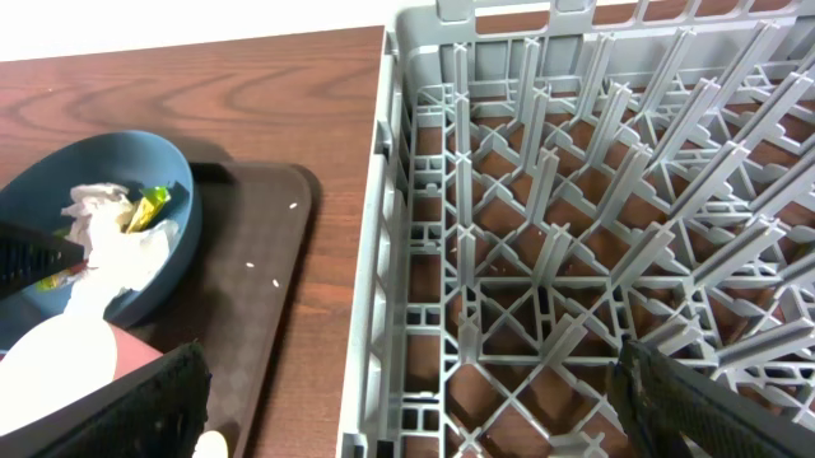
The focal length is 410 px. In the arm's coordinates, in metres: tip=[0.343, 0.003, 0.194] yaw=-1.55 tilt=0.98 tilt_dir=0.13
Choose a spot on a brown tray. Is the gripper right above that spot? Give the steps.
Brown tray: pixel (222, 309)
Spot straight below the gripper: (449, 440)
Error right in the picture ~ -0.178 m
Error up in the picture ~ 0.094 m
Picture right, in the arm's axes = (cos(yaw), sin(yaw)) = (cos(-1.55), sin(-1.55)) = (0.021, -1.000)
Picture up, in the arm's axes = (-sin(yaw), cos(yaw)) = (1.000, 0.021)
Move = error right * picture right + error up * picture up = -0.178 * (0.021, -1.000) + 0.094 * (1.000, 0.021) = (0.090, 0.180) m
New position = tip + move = (0.343, 0.003) + (0.090, 0.180) = (0.433, 0.183) m
Length of the move = sqrt(0.090**2 + 0.180**2) = 0.201 m
Lined up (within 0.02 m)? 0.201 >= 0.02, so no
